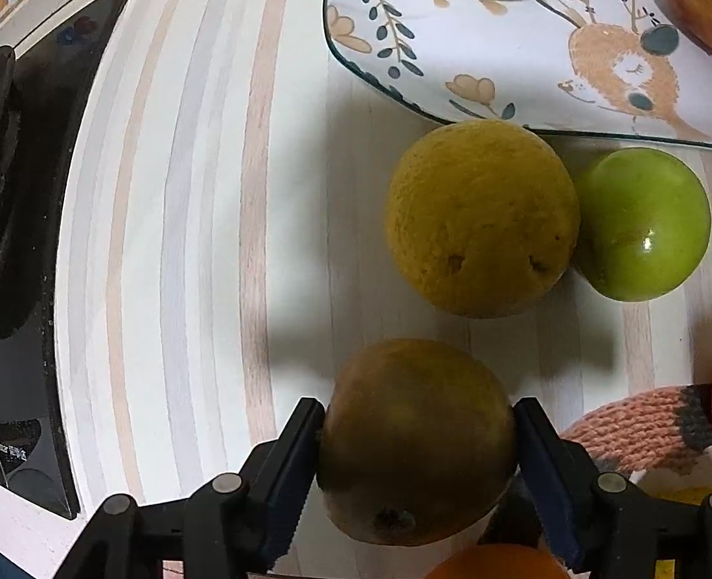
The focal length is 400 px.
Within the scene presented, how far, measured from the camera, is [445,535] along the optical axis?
9.4 cm

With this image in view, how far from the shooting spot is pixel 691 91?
0.130m

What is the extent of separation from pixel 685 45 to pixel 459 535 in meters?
0.282

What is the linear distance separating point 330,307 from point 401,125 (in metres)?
0.084

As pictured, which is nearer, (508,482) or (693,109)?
(508,482)

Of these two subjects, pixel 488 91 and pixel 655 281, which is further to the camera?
pixel 488 91

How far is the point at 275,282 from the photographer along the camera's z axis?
6.48 inches

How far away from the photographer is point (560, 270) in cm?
10.3

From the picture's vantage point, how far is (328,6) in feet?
0.475

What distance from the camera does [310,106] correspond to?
17.2cm

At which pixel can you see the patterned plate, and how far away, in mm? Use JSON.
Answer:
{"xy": [511, 55], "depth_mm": 150}

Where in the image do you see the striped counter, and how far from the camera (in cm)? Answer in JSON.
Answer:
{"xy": [187, 198], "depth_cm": 17.9}

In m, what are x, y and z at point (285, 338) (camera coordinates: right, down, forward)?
(-0.029, 0.020, 0.161)

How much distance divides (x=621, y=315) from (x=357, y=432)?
11.9 centimetres

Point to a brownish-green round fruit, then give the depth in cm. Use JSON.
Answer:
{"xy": [417, 441], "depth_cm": 8.9}

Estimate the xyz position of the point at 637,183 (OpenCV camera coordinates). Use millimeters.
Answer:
(85, -34, 96)

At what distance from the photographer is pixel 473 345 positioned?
0.482 ft

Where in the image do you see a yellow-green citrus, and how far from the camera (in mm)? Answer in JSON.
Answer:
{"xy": [479, 217], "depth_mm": 95}

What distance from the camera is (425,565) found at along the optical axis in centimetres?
14.0

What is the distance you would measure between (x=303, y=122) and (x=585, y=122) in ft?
0.402

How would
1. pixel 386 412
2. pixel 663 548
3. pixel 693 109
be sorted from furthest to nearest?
pixel 693 109 → pixel 386 412 → pixel 663 548

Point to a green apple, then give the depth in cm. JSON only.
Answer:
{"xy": [641, 224], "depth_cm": 9.5}
